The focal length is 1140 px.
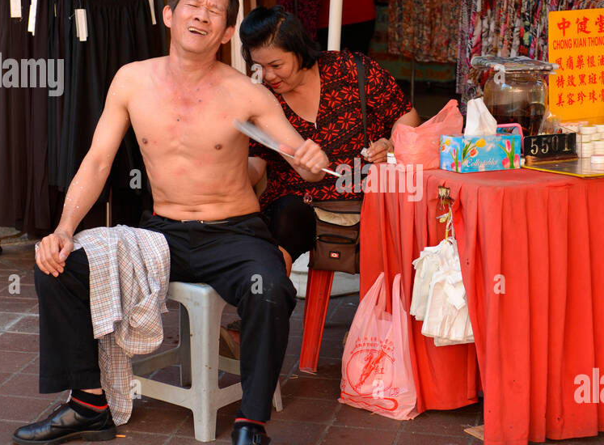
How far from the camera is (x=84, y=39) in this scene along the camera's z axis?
19.7 ft

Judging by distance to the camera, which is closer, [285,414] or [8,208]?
[285,414]

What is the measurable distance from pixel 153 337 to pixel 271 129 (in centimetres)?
95

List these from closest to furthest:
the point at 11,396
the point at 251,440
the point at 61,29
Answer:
the point at 251,440 < the point at 11,396 < the point at 61,29

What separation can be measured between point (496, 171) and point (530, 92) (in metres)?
0.52

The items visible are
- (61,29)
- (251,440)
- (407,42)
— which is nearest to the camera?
(251,440)

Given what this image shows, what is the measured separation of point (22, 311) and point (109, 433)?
1741mm

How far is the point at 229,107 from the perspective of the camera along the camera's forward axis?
456cm

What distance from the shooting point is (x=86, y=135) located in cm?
615

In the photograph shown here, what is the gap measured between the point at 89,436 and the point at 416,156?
1.66m

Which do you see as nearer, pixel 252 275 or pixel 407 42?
pixel 252 275

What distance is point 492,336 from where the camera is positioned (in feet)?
13.4

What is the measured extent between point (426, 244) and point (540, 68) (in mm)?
897

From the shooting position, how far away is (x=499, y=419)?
416cm

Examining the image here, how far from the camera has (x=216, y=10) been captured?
14.7ft

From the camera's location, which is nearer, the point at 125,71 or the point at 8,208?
the point at 125,71

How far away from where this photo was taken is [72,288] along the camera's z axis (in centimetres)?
422

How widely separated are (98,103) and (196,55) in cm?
174

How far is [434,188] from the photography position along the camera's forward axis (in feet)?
14.1

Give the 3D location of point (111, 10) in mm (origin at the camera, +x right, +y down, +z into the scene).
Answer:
(-1002, -1114, 6096)

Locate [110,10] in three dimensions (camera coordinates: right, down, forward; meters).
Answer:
(-1.01, -1.12, 6.09)

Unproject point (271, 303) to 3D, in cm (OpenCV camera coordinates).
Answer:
(-11, 30, 417)

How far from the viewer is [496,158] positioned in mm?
4380
